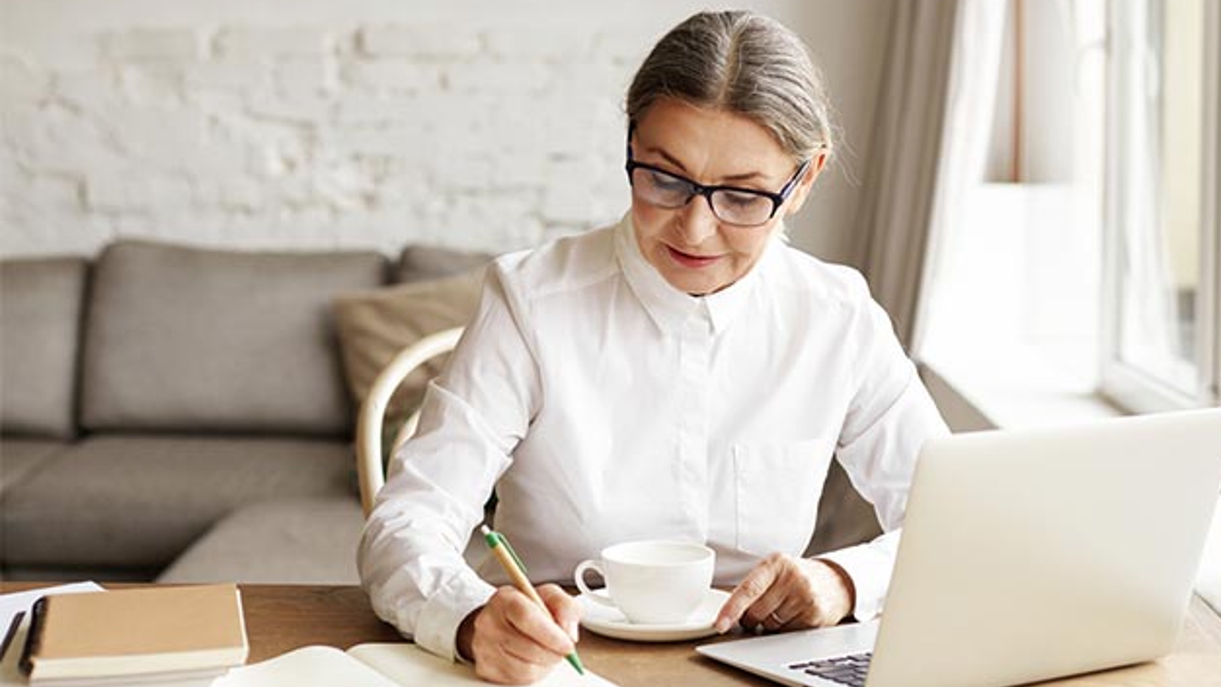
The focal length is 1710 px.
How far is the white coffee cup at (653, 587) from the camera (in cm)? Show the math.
Endpoints: (574, 578), (714, 578)
Physical size ≈ 11.1 cm
Size in the image = 714 − 574 = 140 px
Distance = focal length × physical size / size in the image = 1710 × 11.1 / 140 = 135.6 cm
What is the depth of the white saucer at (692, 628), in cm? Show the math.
Endpoints: (580, 615), (718, 615)
Physical size ≈ 11.1 cm
Size in the image = 718 − 580 = 138 px
Distance = focal length × physical size / size in the image = 1710 × 11.1 / 138 = 137.5 cm
